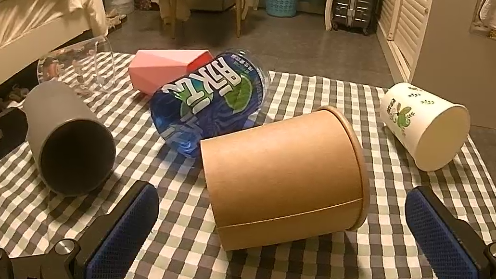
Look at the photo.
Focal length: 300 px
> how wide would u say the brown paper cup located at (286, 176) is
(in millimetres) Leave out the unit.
86
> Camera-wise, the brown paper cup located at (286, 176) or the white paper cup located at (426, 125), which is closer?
brown paper cup
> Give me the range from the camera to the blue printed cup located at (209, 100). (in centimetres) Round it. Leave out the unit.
23
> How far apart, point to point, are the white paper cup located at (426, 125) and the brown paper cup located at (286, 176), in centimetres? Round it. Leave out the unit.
14
